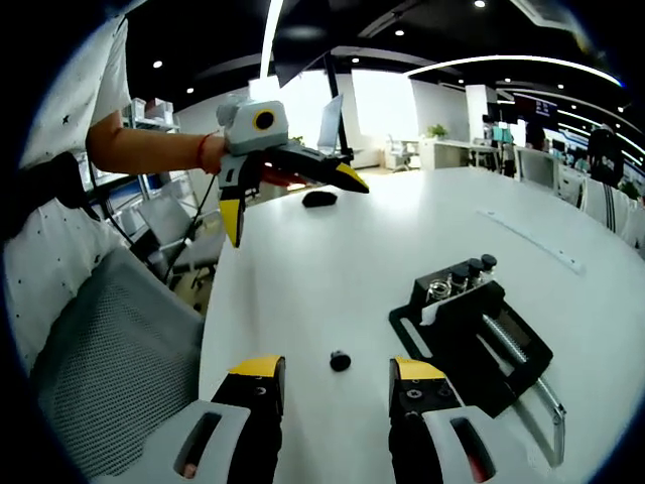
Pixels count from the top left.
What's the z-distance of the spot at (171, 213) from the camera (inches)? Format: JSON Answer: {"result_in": 52.6}
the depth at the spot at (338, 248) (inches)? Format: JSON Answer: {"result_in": 14.1}
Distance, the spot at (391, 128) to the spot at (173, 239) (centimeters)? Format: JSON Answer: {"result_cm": 489.9}
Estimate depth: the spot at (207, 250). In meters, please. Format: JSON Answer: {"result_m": 1.288}
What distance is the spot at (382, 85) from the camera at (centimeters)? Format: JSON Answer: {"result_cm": 370.9}
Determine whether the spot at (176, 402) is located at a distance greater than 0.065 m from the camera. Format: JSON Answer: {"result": true}
